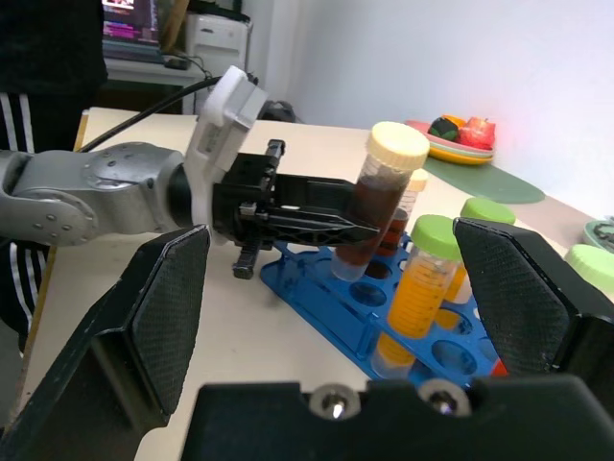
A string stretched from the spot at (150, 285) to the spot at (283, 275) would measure 245 millimeters.
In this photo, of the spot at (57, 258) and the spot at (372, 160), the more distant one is the spot at (57, 258).
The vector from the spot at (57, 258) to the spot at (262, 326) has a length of 164 millimeters.
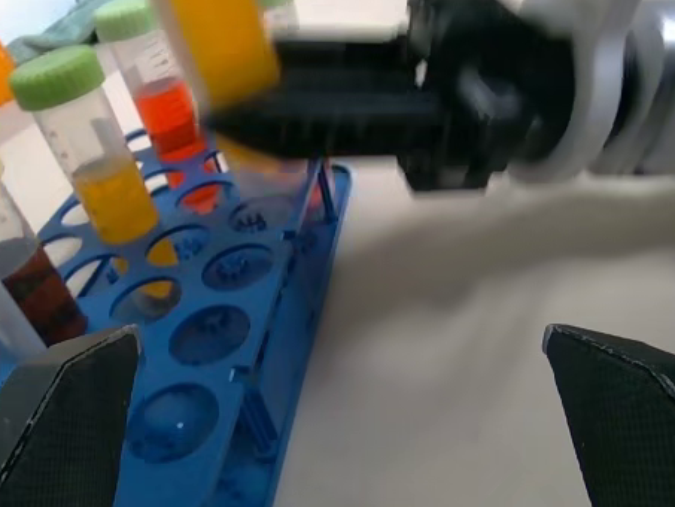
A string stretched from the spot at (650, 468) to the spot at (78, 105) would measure 215 millimeters.
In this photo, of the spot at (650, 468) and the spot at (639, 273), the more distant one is the spot at (639, 273).
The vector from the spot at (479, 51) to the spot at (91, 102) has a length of 141 millimeters.
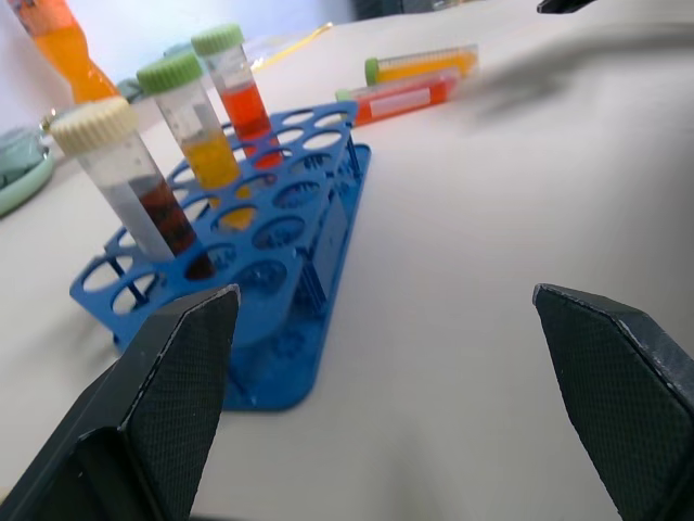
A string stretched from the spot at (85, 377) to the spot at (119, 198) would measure 106 millimeters.
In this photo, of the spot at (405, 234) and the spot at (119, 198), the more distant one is the spot at (405, 234).
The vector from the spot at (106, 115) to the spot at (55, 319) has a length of 171 millimeters.
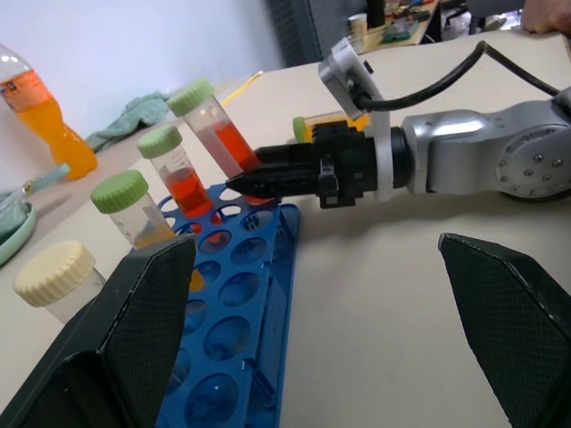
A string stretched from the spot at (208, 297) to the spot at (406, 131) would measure 181 millimeters.
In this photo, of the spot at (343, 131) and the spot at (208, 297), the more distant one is the spot at (343, 131).
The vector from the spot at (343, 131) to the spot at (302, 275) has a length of 114 millimeters.
